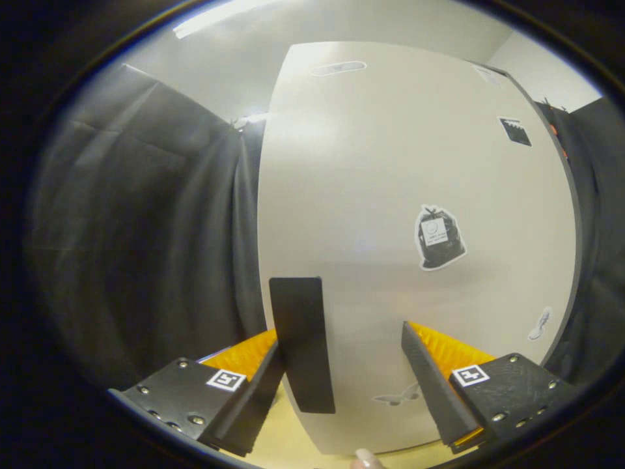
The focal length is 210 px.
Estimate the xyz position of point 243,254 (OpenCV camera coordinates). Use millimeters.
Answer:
(-262, 82, 778)

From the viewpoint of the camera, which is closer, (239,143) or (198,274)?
(198,274)

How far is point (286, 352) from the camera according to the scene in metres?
0.11

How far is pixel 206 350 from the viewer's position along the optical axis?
0.63 metres

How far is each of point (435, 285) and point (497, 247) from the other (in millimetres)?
68

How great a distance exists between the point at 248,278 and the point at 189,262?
237mm

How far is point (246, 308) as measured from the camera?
74.3cm

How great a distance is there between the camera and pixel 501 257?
0.397 ft

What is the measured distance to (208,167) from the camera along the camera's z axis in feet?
2.60

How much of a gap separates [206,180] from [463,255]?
903mm

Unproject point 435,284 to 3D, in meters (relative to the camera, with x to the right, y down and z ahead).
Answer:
(0.086, 0.041, 0.129)

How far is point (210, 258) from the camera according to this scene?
0.76 metres

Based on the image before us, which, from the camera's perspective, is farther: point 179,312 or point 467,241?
point 179,312

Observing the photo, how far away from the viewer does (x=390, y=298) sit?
0.13 meters

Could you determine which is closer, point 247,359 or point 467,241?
point 247,359

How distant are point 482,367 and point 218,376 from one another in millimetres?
119

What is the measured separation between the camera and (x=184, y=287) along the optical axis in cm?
65.4
